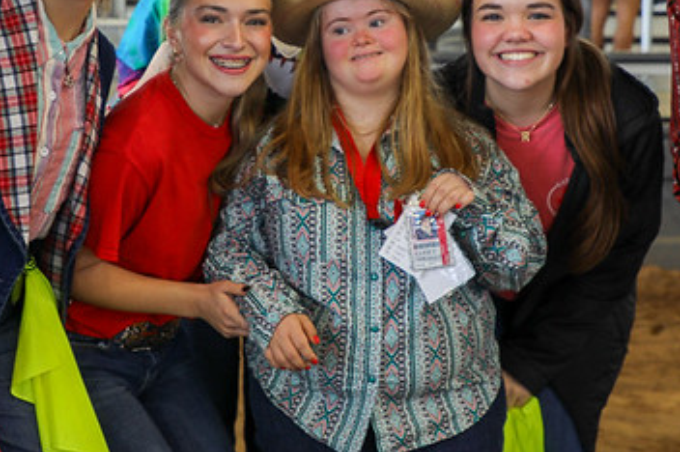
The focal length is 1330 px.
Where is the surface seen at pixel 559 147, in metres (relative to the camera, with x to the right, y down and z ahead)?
(0.50, -0.18, 3.05)

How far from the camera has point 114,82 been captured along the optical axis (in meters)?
2.87

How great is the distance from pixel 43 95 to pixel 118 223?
1.12ft

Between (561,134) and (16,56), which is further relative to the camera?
(561,134)

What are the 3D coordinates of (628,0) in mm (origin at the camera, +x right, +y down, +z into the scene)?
(1643, -1282, 7587)

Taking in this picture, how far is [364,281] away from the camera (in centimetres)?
273

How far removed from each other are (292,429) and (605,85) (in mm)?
1057

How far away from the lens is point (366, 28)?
2.83m

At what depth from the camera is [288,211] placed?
2766 millimetres

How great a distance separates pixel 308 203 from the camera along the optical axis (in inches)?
109

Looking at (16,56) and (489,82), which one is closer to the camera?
(16,56)

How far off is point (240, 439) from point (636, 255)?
204cm

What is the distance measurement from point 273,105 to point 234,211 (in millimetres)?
408

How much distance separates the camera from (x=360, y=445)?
2723 mm

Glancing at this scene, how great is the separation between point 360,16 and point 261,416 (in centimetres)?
88

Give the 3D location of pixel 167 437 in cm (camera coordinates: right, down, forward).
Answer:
(-37, 46, 291)

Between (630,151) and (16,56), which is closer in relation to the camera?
(16,56)

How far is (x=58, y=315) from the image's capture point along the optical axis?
8.91 ft

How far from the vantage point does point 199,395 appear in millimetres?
3003

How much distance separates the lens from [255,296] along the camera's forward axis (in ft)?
8.88

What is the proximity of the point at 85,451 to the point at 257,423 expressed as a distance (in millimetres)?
402
